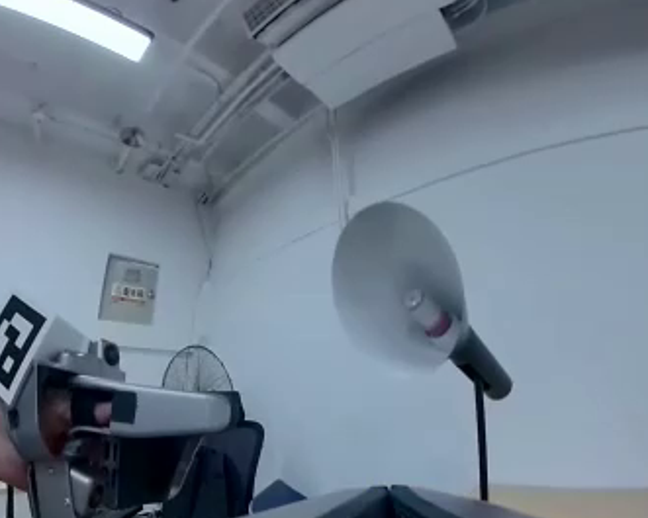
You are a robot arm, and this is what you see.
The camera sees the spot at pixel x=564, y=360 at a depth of 2.5 feet.
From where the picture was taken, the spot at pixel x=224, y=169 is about 9.6 feet away.
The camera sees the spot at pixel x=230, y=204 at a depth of 9.9 feet.
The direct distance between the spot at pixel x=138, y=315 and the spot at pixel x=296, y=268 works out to 5.0 feet.
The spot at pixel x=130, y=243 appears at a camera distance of 8.3 feet.
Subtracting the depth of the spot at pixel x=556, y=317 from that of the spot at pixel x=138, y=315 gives 5.1 feet.
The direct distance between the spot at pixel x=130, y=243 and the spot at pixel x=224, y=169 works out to 3.5 feet.
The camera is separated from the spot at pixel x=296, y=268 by 6.4 feet.
